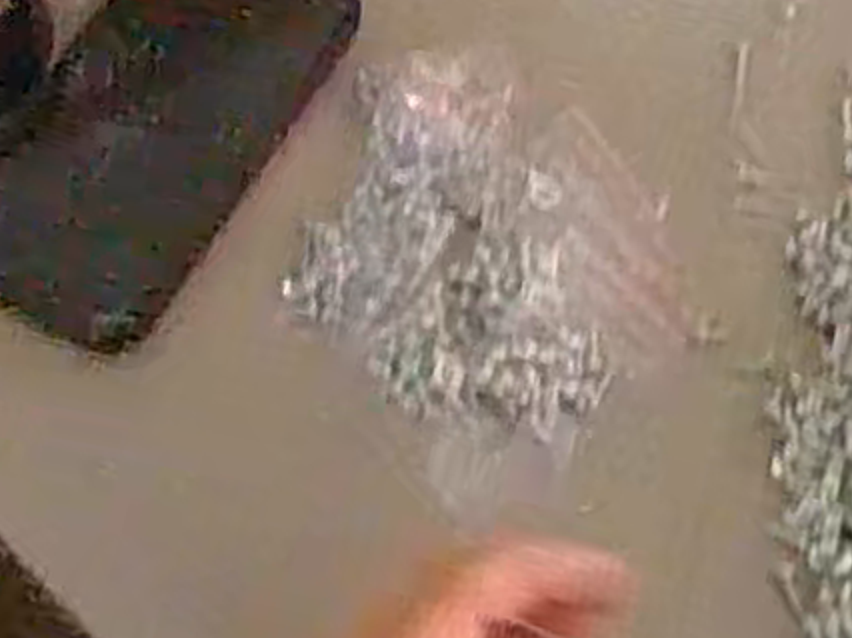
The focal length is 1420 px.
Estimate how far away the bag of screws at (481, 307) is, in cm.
45.2
